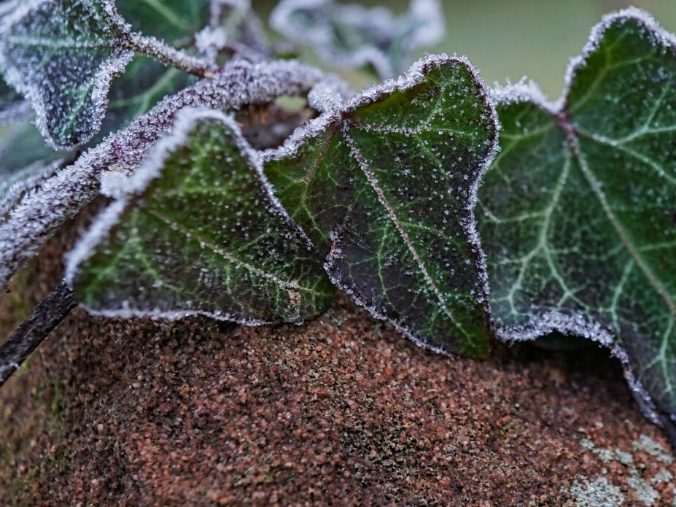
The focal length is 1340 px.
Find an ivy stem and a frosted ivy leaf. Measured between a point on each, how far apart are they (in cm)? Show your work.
Ivy stem: pixel (171, 56), depth: about 16.7 cm
Frosted ivy leaf: pixel (636, 228), depth: about 17.1 cm
Gap across the image: about 6.2 cm
Depth gap = 17.1 - 16.7 = 0.4 cm
Straight-line distance = sqrt(gap across the image^2 + depth gap^2) = sqrt(6.2^2 + 0.4^2) = 6.2 cm
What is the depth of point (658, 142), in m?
0.17
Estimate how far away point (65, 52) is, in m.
0.16
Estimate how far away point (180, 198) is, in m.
0.15
